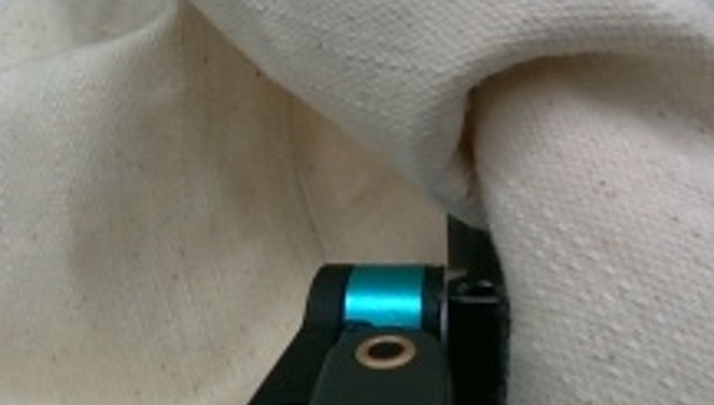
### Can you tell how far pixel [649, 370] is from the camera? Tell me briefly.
65mm, roughly.

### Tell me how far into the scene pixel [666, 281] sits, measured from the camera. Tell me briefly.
Estimated at 68mm.

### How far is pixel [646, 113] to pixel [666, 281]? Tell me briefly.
~20mm

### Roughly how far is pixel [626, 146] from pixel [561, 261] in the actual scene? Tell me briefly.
I'd say 15mm.

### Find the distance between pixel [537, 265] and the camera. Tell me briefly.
Pixel [537, 265] sits about 73mm away.

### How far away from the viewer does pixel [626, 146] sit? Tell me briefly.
It's roughly 74mm from the lens.

